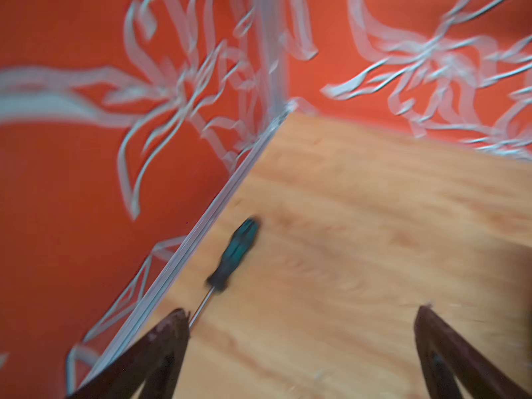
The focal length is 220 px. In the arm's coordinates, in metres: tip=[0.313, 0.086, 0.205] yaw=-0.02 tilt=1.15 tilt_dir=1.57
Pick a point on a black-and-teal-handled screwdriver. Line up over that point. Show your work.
Black-and-teal-handled screwdriver: at (236, 255)
Going straight down, the gripper lands at: (302, 364)
Gap right in the image: about -0.089 m
Gap up in the image: about 0.115 m
Image right, in the arm's axes = (cos(yaw), sin(yaw)) = (cos(-0.02), sin(-0.02)) = (1.000, -0.020)
Image up, in the arm's axes = (-sin(yaw), cos(yaw)) = (0.020, 1.000)
Move = gap right * image right + gap up * image up = -0.089 * (1.000, -0.020) + 0.115 * (0.020, 1.000) = (-0.087, 0.117) m
Target = tip + move = (0.313, 0.086) + (-0.087, 0.117) = (0.226, 0.203) m
Length of the move = sqrt((-0.087)^2 + 0.117^2) = 0.146 m
Lined up already (within 0.02 m)? 0.146 >= 0.02, so no
